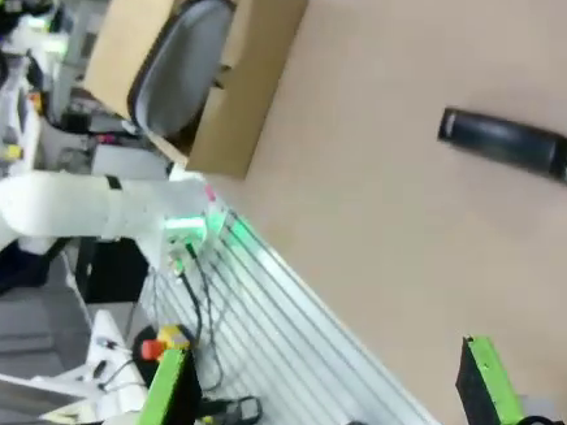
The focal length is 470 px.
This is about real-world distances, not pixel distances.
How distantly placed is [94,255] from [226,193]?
180.1cm

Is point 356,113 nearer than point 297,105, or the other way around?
point 356,113

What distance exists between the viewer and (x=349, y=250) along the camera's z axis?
468mm

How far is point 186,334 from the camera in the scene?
0.968 m

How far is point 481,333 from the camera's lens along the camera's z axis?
1.157 feet

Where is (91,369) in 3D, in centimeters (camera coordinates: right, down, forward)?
(-48.8, 39.2, 108.5)

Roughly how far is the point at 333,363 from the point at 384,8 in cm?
47.8

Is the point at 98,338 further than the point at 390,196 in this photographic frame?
Yes

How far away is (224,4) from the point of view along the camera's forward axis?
1.833 ft

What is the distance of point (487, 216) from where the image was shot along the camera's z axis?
0.356 metres

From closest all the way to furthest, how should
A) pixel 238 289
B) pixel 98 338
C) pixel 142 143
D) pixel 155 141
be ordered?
1. pixel 155 141
2. pixel 238 289
3. pixel 98 338
4. pixel 142 143

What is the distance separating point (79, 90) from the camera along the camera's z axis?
2.185 m

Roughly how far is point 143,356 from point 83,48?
1.693 meters

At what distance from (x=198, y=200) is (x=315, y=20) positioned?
0.484 m

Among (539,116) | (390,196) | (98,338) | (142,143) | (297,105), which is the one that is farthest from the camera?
(142,143)

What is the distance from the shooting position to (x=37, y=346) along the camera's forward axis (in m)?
3.216

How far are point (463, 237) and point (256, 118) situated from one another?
0.999ft

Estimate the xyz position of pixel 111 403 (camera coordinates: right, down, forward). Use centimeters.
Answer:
(-41.7, 45.3, 102.2)

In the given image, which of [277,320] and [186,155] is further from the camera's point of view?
[277,320]

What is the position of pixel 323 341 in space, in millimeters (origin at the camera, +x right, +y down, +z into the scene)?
(58, 189, 676)

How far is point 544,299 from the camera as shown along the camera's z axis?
1.031 feet

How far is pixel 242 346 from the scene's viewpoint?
0.823m

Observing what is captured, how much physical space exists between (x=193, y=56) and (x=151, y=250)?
0.445 meters
